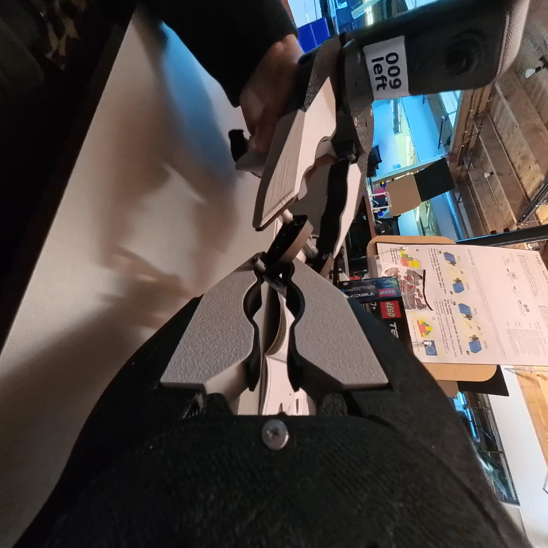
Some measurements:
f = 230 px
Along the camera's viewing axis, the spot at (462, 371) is 18.8 inches out.
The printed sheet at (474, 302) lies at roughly 20.8 inches from the camera.
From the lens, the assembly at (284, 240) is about 4.8 inches away.
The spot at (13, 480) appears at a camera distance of 3.2 inches.
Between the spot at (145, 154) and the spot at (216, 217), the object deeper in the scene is the spot at (216, 217).
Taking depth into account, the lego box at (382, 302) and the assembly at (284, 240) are 14.2 inches apart.
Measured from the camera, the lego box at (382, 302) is 16.5 inches away.
